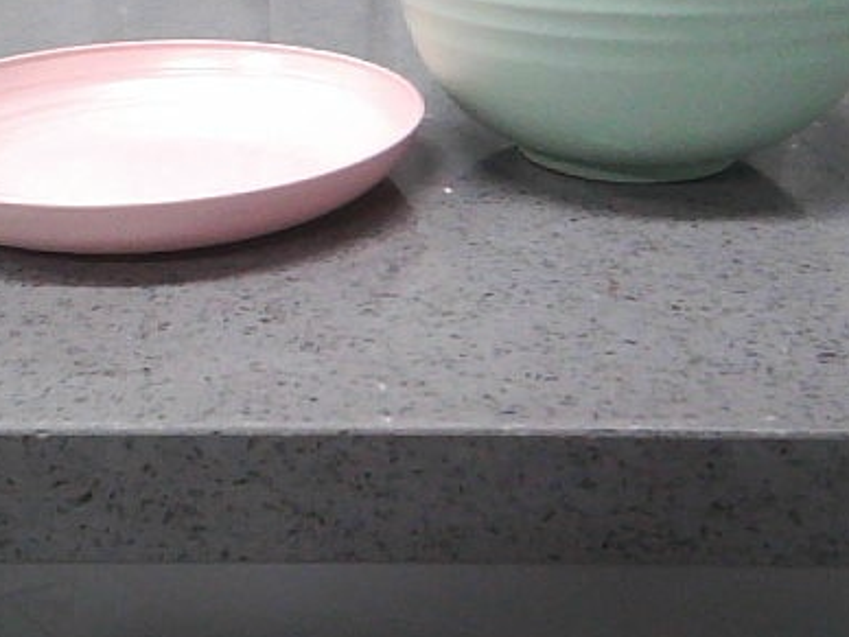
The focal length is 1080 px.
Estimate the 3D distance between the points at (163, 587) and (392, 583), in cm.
6.3
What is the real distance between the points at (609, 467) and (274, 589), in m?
0.101
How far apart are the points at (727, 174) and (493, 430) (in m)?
0.198
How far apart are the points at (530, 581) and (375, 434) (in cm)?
7.4
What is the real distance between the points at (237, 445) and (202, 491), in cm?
1.6
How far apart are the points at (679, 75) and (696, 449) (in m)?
0.130
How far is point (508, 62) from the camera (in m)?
0.350
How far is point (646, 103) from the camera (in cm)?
33.9
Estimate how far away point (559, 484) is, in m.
0.256
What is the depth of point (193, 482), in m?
0.257
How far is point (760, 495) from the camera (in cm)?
25.8
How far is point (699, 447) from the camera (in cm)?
25.2
